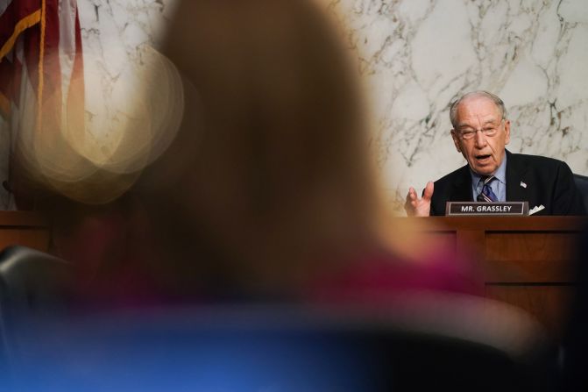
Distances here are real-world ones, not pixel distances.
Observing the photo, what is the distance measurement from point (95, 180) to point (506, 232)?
1913 millimetres

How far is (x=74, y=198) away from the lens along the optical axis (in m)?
6.54

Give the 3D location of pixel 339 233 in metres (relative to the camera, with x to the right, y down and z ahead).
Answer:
(0.04, 0.03, 1.28)

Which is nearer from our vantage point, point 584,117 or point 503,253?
point 503,253

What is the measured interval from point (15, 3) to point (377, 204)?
26.1 feet

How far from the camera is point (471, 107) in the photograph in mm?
8344

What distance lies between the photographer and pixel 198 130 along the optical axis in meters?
1.26

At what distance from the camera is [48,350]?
4.36 feet

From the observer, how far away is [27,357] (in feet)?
5.06

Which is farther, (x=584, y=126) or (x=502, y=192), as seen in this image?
(x=584, y=126)

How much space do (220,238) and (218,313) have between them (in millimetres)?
182

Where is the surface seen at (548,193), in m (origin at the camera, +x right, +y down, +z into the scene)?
(1.18, -0.01, 7.55)

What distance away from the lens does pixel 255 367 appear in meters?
1.10

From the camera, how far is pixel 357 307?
40.8 inches

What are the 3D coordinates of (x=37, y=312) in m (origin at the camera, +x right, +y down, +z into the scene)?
(-0.28, 0.13, 1.78)

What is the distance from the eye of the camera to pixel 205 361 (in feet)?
3.63

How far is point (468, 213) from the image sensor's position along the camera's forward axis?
6.68 metres

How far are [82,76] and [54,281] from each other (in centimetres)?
754

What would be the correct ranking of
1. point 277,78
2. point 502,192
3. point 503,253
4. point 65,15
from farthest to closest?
point 65,15
point 502,192
point 503,253
point 277,78

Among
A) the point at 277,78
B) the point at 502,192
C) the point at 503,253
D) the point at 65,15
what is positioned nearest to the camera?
the point at 277,78

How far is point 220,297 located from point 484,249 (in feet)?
17.4

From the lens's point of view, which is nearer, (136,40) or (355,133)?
(355,133)

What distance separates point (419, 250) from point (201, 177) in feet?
0.88
